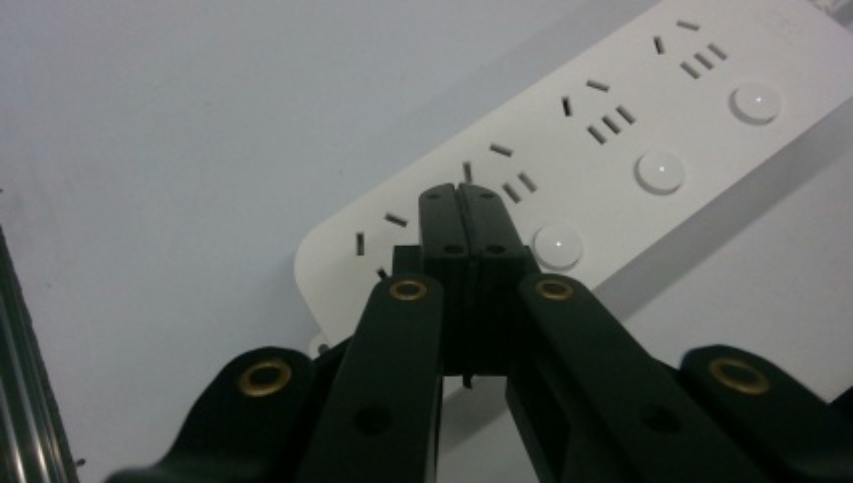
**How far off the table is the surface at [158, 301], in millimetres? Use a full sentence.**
Relative to the table, the height of the surface at [158, 301] is 0 mm.

